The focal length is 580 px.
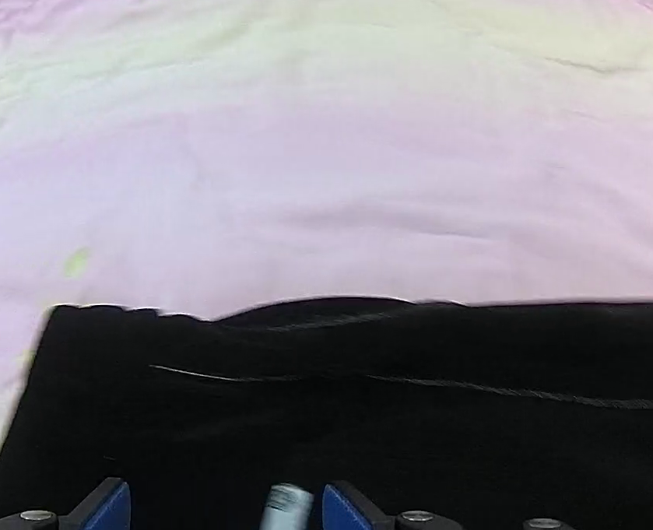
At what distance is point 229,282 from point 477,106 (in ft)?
0.79

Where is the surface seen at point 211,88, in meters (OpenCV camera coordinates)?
(-0.088, -0.144, 0.445)

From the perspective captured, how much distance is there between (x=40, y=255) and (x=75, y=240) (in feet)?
0.08

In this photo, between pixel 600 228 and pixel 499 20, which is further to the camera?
pixel 499 20

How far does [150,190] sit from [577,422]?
0.939 ft

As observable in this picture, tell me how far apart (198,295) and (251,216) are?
6.5cm

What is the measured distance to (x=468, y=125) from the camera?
0.41 metres

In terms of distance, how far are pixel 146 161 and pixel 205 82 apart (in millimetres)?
105

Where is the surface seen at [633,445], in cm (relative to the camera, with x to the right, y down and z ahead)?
(14.4, 7.5, 23.0)

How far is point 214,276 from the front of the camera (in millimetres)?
313

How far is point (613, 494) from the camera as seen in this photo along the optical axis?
0.21 m

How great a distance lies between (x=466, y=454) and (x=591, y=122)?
0.31 metres

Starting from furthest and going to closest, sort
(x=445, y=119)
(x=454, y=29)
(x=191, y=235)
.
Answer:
(x=454, y=29)
(x=445, y=119)
(x=191, y=235)

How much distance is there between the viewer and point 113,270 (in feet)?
1.04

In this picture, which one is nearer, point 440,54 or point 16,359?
point 16,359

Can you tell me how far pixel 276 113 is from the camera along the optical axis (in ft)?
1.37

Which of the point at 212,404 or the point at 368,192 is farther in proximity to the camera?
the point at 368,192

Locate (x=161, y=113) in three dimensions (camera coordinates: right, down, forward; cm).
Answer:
(-12.3, -12.0, 42.5)

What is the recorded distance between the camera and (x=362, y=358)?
0.25 meters

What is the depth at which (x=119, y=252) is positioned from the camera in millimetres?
326

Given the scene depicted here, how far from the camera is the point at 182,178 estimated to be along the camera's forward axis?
370mm

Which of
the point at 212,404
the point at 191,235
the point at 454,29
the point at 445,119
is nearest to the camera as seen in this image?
the point at 212,404

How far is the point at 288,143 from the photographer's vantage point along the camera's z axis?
0.39m
